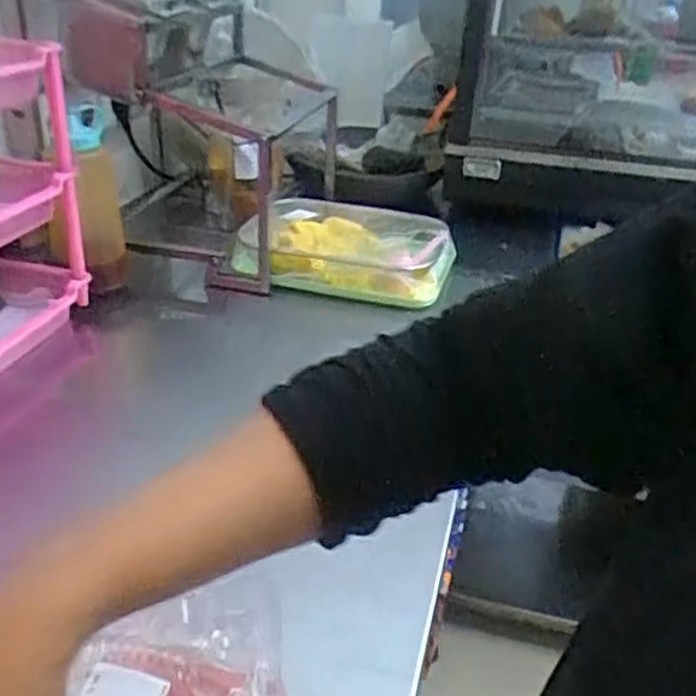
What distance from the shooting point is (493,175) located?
4.281ft

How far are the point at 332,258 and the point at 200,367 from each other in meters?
0.248

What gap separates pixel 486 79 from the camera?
1352mm

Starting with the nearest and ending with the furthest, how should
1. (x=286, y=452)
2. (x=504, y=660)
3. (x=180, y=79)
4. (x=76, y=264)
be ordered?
(x=286, y=452), (x=76, y=264), (x=180, y=79), (x=504, y=660)

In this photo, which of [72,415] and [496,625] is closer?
[72,415]

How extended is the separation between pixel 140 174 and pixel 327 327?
472 millimetres

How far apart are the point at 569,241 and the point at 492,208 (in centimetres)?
14.5

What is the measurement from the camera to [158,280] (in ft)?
3.462

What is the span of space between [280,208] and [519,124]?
0.518 meters

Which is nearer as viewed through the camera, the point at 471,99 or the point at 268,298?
the point at 268,298

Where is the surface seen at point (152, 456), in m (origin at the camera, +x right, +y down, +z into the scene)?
(-0.268, 0.149, 1.027)

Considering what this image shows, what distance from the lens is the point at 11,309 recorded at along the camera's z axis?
969mm

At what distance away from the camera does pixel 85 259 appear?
0.983m

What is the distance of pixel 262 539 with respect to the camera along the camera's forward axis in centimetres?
31.9

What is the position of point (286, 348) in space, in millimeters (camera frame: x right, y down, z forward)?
(-90, 0, 1102)

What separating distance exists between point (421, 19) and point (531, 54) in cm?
114.8

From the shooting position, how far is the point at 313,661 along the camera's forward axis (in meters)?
0.550

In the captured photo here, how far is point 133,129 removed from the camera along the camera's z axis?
1.205 m

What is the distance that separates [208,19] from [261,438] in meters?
0.984

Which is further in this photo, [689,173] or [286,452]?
[689,173]

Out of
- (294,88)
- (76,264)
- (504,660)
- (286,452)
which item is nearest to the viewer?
(286,452)

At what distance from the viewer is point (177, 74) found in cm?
108.1

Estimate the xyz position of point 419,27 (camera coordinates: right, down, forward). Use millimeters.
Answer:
(235, -1061, 2486)
